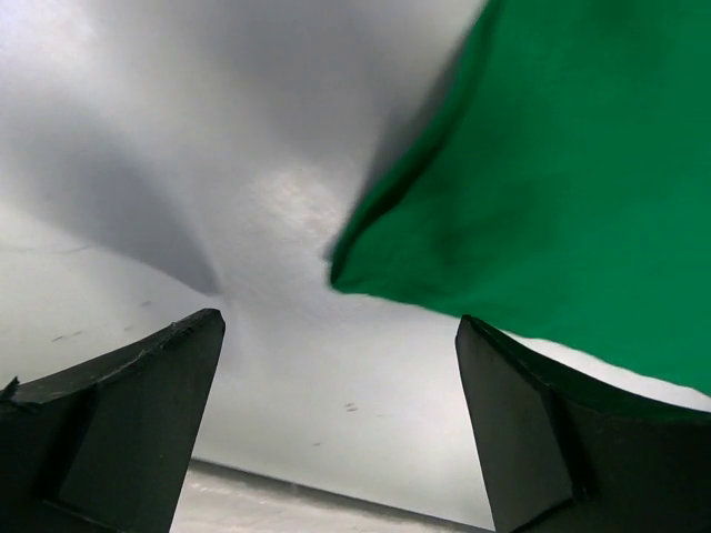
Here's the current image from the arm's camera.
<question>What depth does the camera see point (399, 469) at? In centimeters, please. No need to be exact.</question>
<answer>About 29 cm.</answer>
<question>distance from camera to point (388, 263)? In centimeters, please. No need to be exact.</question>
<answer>About 16 cm.</answer>
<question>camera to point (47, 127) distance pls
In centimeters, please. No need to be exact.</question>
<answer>About 11 cm.</answer>
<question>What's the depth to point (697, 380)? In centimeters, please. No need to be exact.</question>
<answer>About 27 cm.</answer>
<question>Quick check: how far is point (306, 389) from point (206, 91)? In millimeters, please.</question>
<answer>About 141 mm.</answer>
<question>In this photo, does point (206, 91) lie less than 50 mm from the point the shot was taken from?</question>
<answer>No.</answer>
